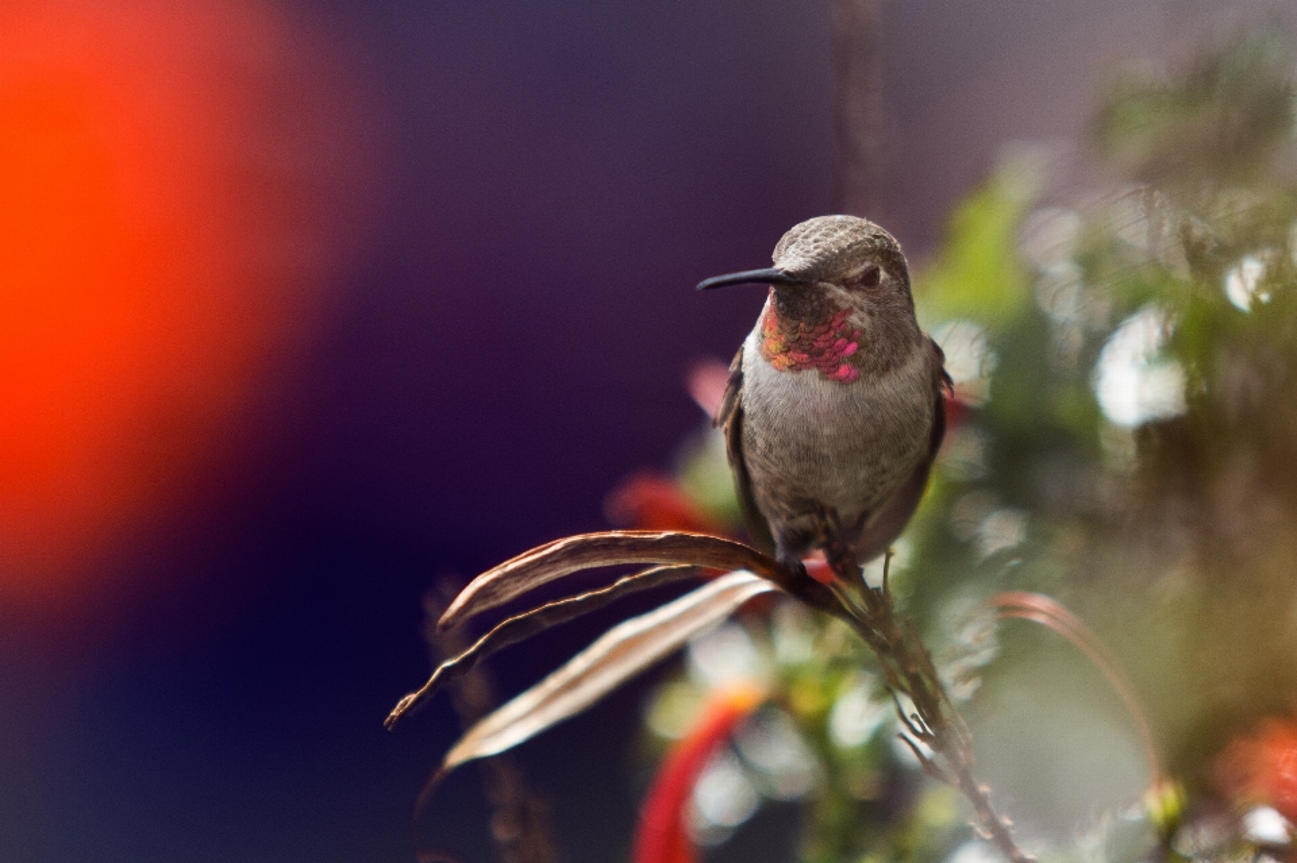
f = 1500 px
Is it more than 200 mm from the camera to the hummingbird? Return JSON.
Answer:
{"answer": true}
Assess if the curled dry leaf seen at x=615, y=555 is at a larger distance from the camera than the spot at x=1165, y=616. Return JSON.
Answer:
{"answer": false}
I need to know: is the spot at x=1188, y=403 over 400 mm from the camera? Return JSON.
Answer:
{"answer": false}
Depth ordering question: the spot at x=1249, y=378 in front of the spot at x=858, y=328 relative to the camera? Return JSON.
Answer:
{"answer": false}
Kindly provide the distance between the hummingbird seen at x=831, y=397 and the curled dry leaf seen at x=615, y=555. Report lengths in millimetres. Roughly is fine. Return JSON.
Answer:
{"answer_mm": 52}
For the log: distance between the spot at x=1249, y=378 and the spot at x=1165, y=616 (millimetres)? Roughly is fine. Return JSON.
Answer:
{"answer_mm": 54}
